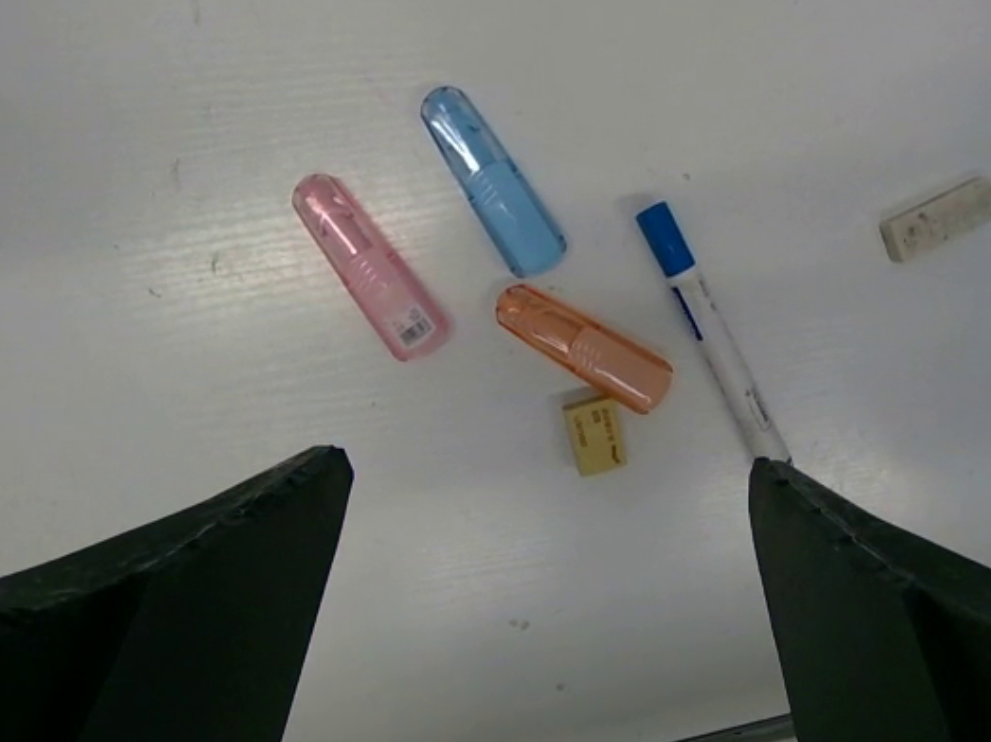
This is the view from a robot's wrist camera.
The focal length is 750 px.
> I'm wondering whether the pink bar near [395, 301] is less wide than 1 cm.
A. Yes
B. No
B. No
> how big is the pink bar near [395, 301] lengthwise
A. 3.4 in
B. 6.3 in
A. 3.4 in
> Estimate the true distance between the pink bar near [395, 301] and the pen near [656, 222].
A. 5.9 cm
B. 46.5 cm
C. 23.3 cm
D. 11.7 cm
D. 11.7 cm
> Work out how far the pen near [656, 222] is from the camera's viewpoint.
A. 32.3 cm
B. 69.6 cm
A. 32.3 cm
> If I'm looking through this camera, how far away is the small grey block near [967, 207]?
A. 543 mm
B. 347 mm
B. 347 mm
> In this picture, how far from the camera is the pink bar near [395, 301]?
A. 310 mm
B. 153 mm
A. 310 mm
